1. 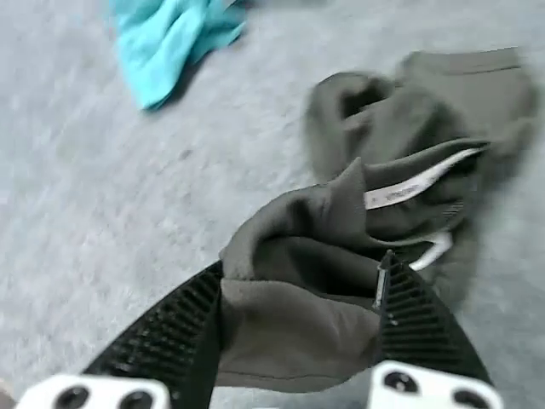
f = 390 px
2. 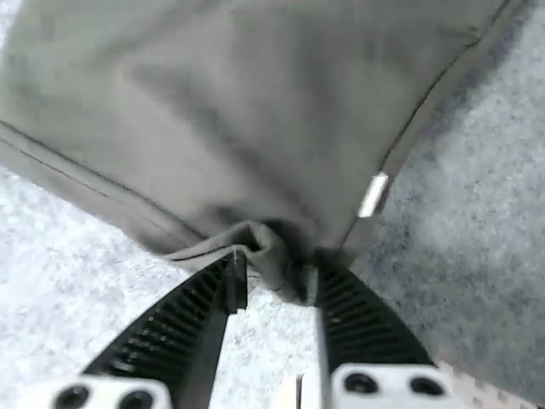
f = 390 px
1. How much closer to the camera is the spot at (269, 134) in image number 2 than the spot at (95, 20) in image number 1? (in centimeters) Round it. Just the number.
19
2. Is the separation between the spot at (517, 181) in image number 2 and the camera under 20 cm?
yes
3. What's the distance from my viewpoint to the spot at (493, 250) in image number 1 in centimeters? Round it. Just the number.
26
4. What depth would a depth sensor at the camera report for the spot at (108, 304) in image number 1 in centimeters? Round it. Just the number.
28
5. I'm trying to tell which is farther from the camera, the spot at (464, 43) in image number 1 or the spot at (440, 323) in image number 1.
spot at (464, 43) in image number 1
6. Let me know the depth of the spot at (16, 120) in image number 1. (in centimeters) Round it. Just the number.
32
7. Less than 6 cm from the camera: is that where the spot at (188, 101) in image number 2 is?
no
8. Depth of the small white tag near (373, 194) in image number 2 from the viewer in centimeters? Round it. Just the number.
15
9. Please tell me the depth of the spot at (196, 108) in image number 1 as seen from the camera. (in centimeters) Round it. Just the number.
31
